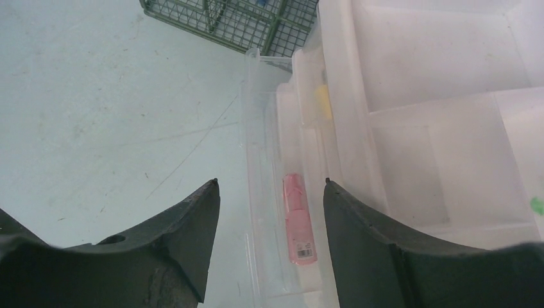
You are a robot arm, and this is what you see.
From this vantage point, how far off is the point at (383, 102)? I need it in meters.
Answer:
~0.174 m
From this vantage point, how far off is the point at (182, 280)? I need it in meters.
Answer:
~0.087 m
From this vantage point, how far off is the point at (494, 129)? I need it in meters.
Answer:
~0.166 m
From this vantage point, how far off is the point at (181, 110)? I need it in meters.
Answer:
~0.351 m
From this vantage point, how far off is the point at (190, 99)? I need it in meters.
Answer:
~0.358 m
From this vantage point, how far off is the point at (42, 226)? I need it in meters.
Answer:
~0.289 m
How far are the point at (190, 99) and the point at (494, 129) from each other? I need it in meters.
Answer:
~0.314 m
depth of the point at (160, 230)
I need it in meters.
Answer:
~0.082 m
